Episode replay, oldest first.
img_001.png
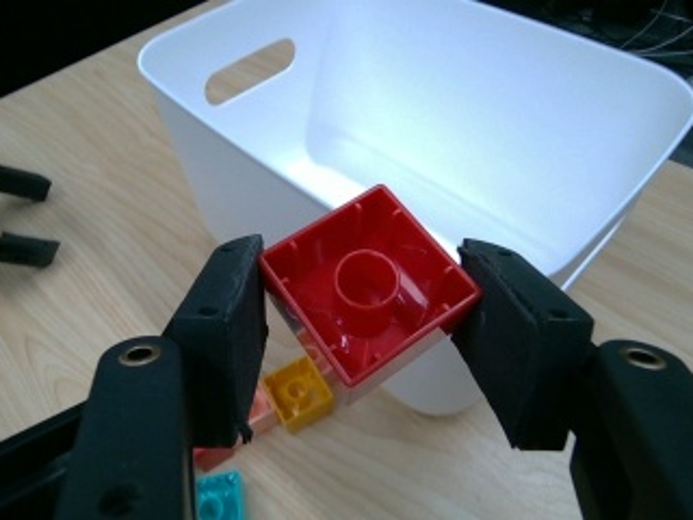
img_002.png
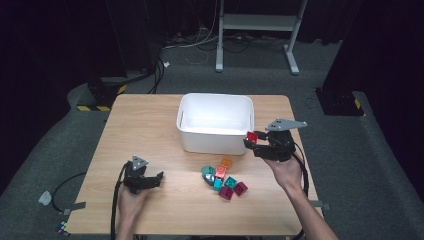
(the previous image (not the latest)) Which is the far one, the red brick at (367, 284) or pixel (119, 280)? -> pixel (119, 280)
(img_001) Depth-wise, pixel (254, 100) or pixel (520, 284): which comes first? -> pixel (520, 284)
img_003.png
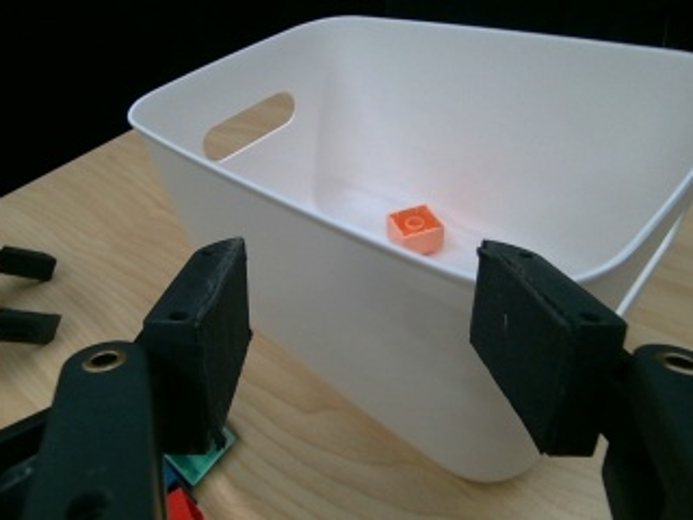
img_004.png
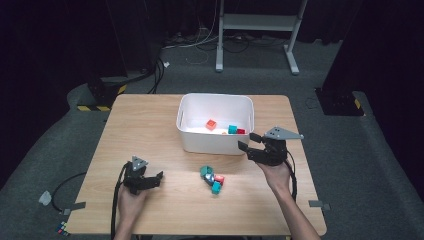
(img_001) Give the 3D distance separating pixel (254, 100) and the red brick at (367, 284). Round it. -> 0.29 m
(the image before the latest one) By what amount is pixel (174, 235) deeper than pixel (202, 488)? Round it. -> 0.17 m
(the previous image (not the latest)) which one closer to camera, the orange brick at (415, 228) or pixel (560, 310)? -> pixel (560, 310)
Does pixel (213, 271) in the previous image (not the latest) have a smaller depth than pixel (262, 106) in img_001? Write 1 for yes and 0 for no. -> 1
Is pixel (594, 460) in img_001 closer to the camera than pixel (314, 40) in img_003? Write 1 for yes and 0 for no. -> 1
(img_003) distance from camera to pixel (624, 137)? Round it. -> 0.25 m
